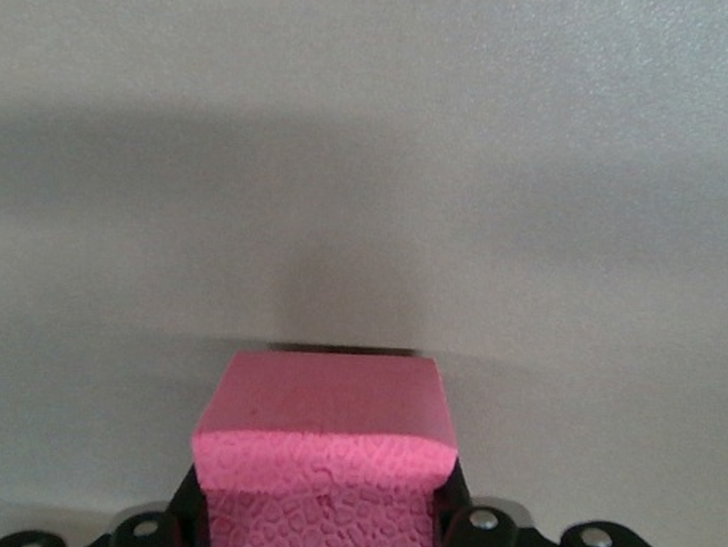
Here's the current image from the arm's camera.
Between pixel 665,212 and pixel 42,501, which is at greater depth?
pixel 42,501
Note to self: check how much farther pixel 429,252 is from the camera than the red block located at 325,471.
4.8 centimeters
Report the depth value at pixel 243,436.
13.5 centimeters
So how far away from us is pixel 550,252 in this picture?
18.3 centimeters
Guess how far pixel 447,188 is from the lens.
17.9 centimeters
how far is pixel 42,501 from the red block located at 325,471 in real life
13.8 centimeters
Depth reading at pixel 299,10?
16.8 centimeters
